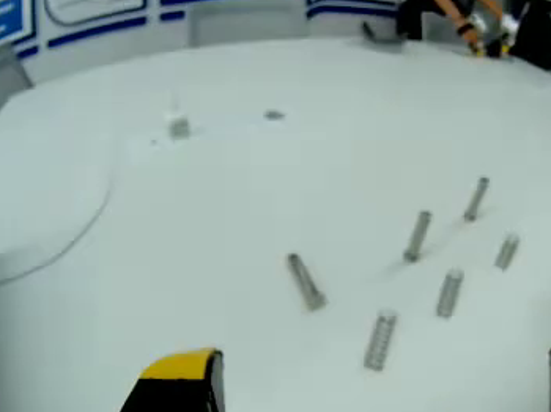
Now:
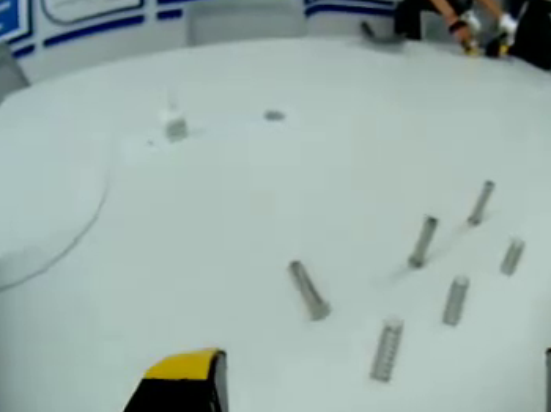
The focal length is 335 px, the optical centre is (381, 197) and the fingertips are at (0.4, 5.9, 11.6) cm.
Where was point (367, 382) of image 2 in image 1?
[361, 372]
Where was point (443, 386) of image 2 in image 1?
[436, 376]
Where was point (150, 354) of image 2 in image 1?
[149, 350]
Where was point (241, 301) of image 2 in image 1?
[239, 294]
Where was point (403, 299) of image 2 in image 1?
[398, 291]
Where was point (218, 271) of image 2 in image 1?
[216, 265]
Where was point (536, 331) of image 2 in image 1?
[532, 325]
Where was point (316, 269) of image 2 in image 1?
[313, 262]
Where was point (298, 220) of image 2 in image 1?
[295, 216]
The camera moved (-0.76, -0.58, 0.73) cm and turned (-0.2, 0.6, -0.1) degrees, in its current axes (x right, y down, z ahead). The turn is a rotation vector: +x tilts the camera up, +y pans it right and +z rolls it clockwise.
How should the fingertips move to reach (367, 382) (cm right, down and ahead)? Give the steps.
In image 1: (361, 372)
Lens distortion: too large to triangulate
Depth ≈ 22.5 cm
Right of the camera ≈ -1.1 cm
Down from the camera ≈ 14.0 cm
From the fingertips = (right, down, depth) − fingertips = (-1.1, 14.0, 22.5) − (0.4, 5.9, 11.6) = (-1.5, 8.1, 10.9) cm
Is that point where the fingertips would close? no
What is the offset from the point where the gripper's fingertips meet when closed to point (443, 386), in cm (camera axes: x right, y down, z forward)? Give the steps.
In image 1: (436, 376)
Lens distortion: too large to triangulate
Depth ≈ 23.1 cm
Right of the camera ≈ 4.9 cm
Down from the camera ≈ 14.9 cm
From the fingertips = (right, down, depth) − fingertips = (4.9, 14.9, 23.1) − (0.4, 5.9, 11.6) = (4.5, 9.0, 11.5) cm
Is that point where the fingertips would close? no
